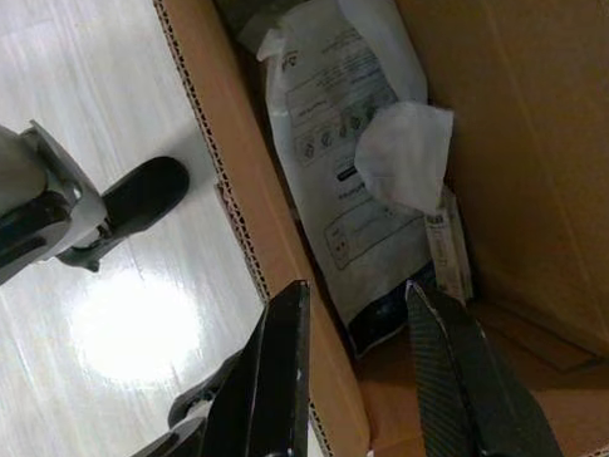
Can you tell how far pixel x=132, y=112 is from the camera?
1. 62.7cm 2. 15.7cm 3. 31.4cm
1.

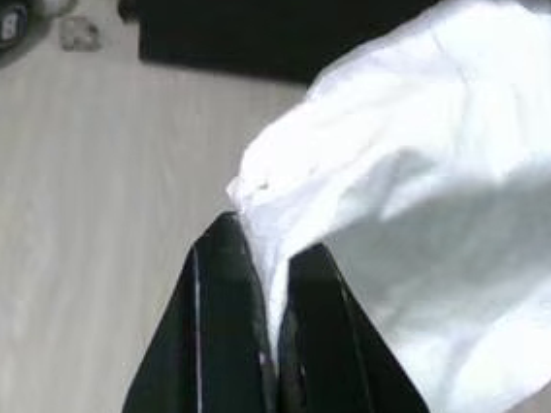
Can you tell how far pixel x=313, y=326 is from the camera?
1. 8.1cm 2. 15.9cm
1.

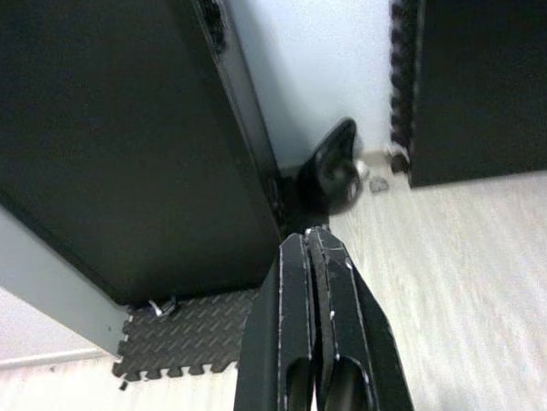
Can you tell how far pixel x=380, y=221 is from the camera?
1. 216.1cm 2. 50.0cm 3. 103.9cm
3.

